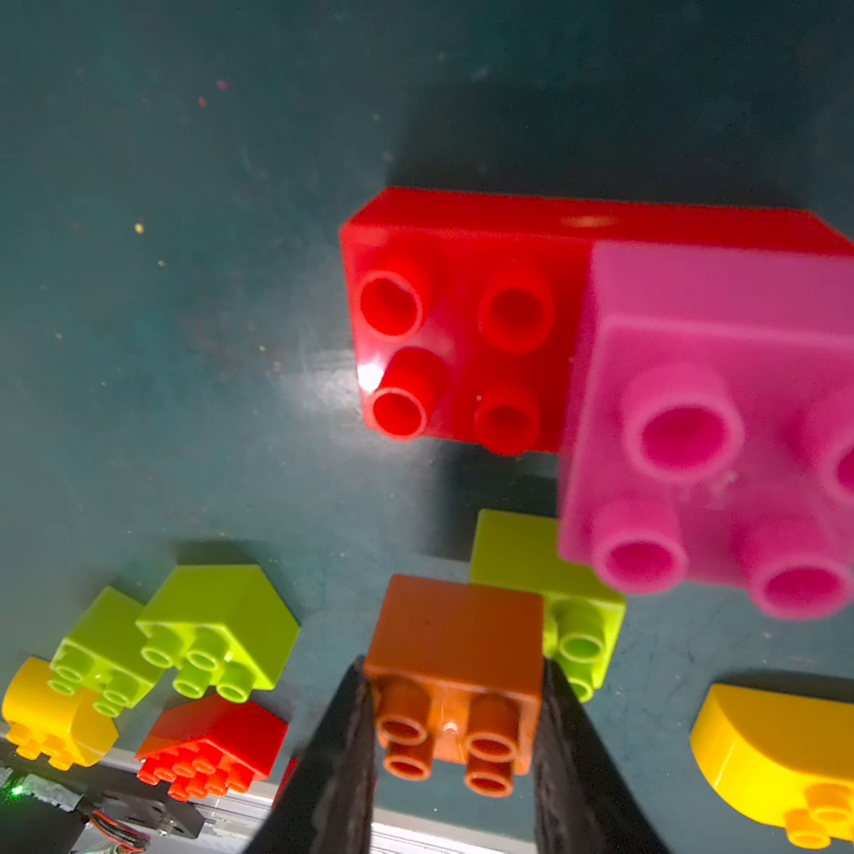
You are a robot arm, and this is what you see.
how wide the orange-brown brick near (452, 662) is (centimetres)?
About 3.0cm

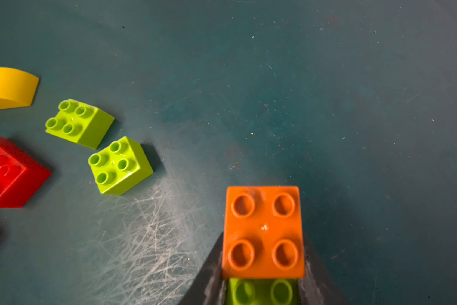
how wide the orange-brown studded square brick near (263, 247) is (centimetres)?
About 3.0cm

